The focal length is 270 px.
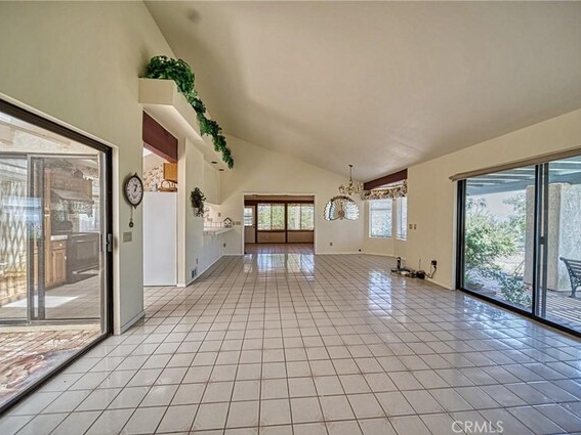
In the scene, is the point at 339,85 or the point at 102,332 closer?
the point at 102,332

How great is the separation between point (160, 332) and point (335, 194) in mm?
6813

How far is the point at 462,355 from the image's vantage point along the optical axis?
2461 millimetres

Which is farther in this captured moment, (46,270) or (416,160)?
(416,160)

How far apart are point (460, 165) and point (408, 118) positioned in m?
1.38

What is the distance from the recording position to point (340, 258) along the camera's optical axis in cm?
805

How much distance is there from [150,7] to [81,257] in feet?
9.41

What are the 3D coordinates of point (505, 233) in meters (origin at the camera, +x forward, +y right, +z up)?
(3.90, 3.04, -0.23)

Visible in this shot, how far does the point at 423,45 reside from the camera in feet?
8.18

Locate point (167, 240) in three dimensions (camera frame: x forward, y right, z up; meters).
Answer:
(4.69, -2.16, -0.40)

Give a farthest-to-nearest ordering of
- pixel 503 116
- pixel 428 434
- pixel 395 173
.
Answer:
pixel 395 173
pixel 503 116
pixel 428 434

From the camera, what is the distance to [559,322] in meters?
3.10

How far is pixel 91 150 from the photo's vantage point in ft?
8.35

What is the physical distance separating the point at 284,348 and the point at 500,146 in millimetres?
3795

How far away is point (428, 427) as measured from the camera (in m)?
1.61

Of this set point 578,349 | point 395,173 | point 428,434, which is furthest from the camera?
point 395,173

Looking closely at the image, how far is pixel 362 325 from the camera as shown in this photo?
3.11 meters

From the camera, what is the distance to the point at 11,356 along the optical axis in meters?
2.15

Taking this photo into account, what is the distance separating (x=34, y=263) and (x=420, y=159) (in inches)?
233

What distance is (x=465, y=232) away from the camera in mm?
4651

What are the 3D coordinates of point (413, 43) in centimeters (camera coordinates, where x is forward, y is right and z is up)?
(251, 112, 159)

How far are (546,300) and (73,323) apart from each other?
529cm

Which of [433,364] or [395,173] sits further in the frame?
[395,173]
